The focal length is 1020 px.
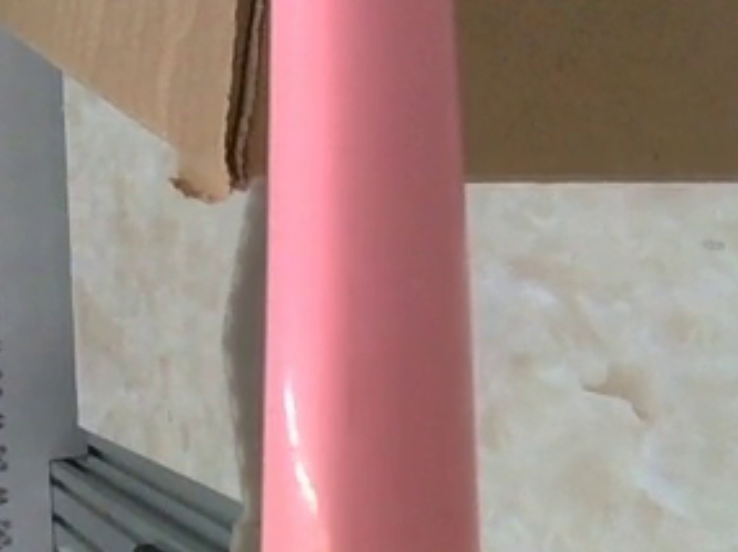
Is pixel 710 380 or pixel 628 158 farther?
pixel 710 380

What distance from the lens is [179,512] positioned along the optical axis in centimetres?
60.7

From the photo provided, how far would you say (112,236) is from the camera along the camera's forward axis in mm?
655

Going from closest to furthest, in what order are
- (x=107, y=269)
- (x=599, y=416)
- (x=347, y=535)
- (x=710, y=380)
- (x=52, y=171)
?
(x=347, y=535)
(x=710, y=380)
(x=599, y=416)
(x=107, y=269)
(x=52, y=171)

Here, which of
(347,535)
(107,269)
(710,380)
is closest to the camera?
(347,535)

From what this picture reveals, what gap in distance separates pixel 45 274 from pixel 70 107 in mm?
158

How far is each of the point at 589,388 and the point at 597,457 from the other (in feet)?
0.07

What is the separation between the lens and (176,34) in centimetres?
11.8

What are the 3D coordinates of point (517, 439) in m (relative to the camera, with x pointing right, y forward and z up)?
(0.048, 0.328, -0.053)

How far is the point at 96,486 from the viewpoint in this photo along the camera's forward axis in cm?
73.6

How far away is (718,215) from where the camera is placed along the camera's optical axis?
25.8 cm

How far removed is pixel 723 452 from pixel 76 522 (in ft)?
2.01

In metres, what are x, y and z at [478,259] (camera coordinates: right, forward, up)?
(0.037, 0.341, 0.006)

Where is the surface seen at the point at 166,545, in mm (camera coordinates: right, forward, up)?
(-121, 602, -161)

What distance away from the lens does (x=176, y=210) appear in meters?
0.56

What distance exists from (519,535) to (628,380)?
0.07 metres

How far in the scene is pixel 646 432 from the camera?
0.28m

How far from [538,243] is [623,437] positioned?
0.07 meters

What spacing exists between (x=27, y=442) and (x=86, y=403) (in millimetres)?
114

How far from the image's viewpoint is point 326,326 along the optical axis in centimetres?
5.9

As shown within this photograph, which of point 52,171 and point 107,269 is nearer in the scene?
point 107,269

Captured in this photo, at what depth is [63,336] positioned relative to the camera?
818 millimetres

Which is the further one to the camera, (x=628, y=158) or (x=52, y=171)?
(x=52, y=171)
